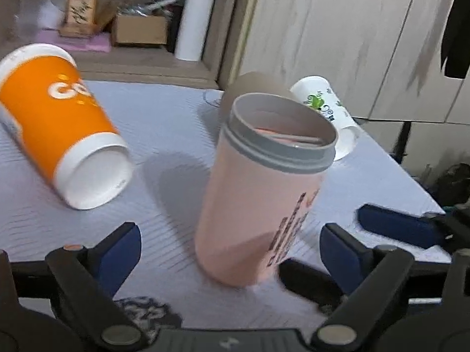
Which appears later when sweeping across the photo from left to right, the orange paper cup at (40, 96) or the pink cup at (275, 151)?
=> the pink cup
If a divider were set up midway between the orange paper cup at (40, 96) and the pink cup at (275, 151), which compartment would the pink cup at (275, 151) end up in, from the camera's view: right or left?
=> right
